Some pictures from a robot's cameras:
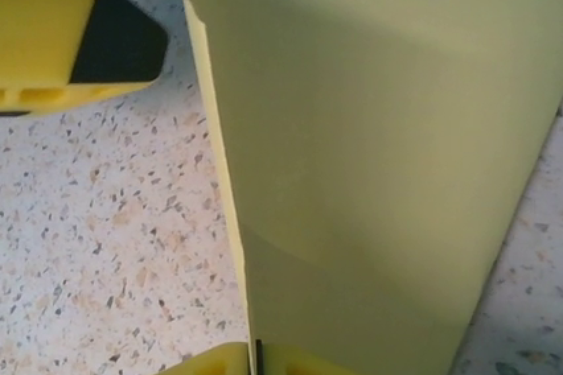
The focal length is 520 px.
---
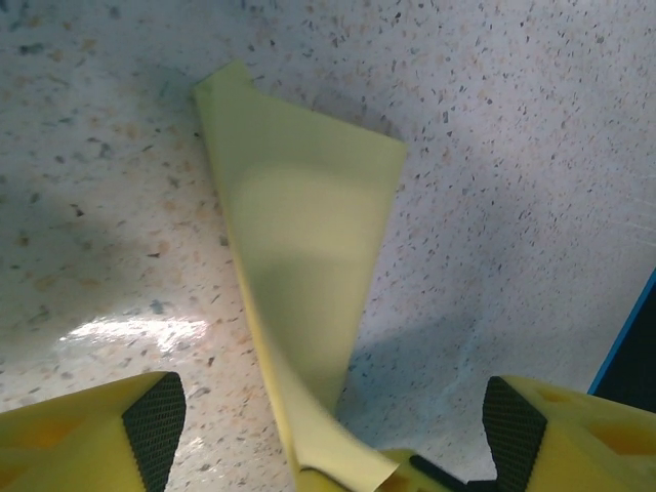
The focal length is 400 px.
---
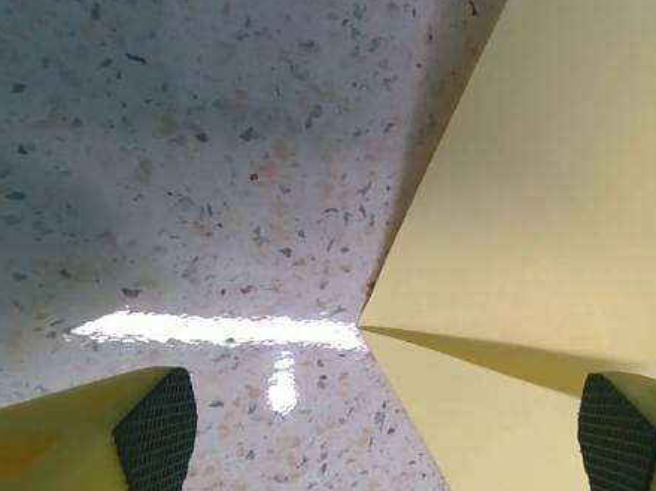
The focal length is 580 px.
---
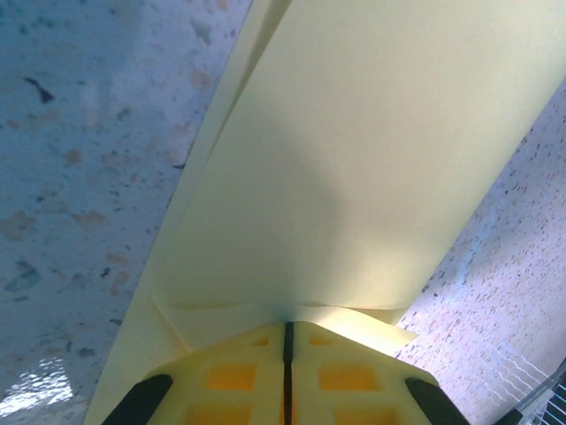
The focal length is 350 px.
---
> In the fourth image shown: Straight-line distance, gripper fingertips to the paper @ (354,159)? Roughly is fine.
2 inches.
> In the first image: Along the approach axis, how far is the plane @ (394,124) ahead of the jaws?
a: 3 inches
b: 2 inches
b
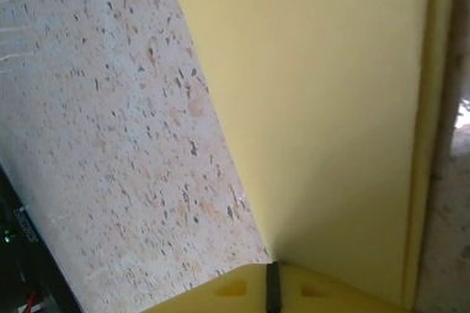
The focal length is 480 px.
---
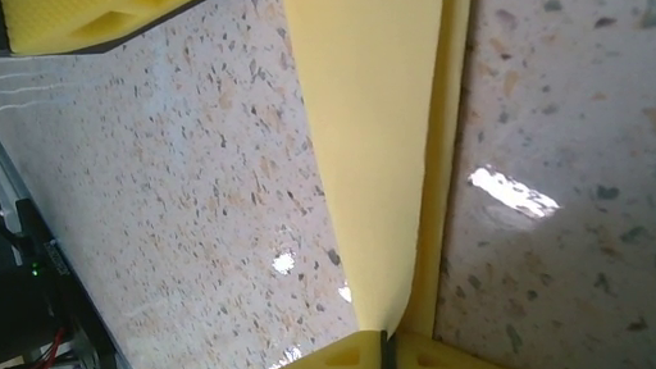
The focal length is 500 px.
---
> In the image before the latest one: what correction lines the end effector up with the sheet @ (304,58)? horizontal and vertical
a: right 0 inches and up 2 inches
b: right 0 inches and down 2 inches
a
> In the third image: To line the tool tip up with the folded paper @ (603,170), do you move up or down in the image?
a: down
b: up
b
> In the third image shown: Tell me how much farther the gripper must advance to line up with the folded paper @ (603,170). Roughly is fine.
2 inches.
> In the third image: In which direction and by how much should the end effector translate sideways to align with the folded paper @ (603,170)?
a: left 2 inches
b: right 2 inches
b
